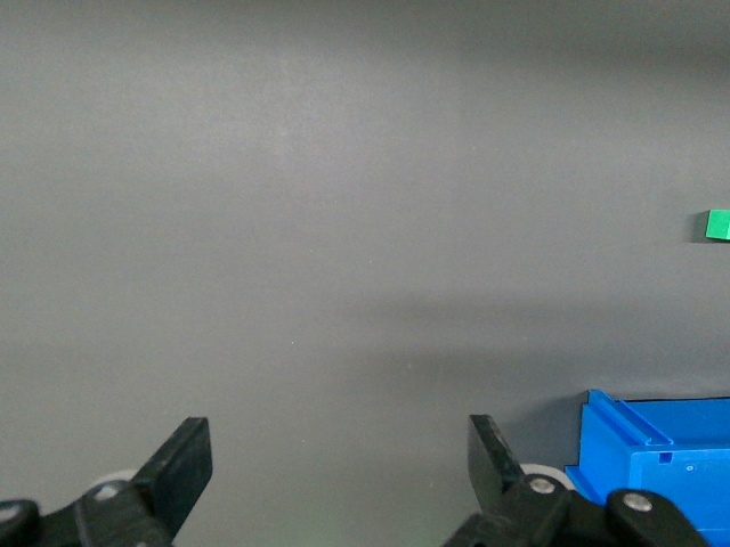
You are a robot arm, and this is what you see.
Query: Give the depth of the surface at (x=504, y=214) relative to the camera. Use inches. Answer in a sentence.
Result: Along the camera's viewing axis, the surface at (x=504, y=214) is 21.9 in out.
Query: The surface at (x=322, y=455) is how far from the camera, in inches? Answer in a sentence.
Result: The camera sees the surface at (x=322, y=455) at a depth of 24.3 in.
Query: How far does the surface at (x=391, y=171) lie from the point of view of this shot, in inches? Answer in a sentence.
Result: The distance between the lens and the surface at (x=391, y=171) is 21.5 in.
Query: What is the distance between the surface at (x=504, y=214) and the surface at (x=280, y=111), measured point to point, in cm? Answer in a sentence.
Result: As the crow flies, the surface at (x=504, y=214) to the surface at (x=280, y=111) is 30.5 cm.
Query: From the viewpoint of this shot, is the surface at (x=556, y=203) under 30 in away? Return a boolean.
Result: True
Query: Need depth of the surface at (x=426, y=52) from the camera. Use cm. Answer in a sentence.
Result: The surface at (x=426, y=52) has a depth from the camera of 52.1 cm.
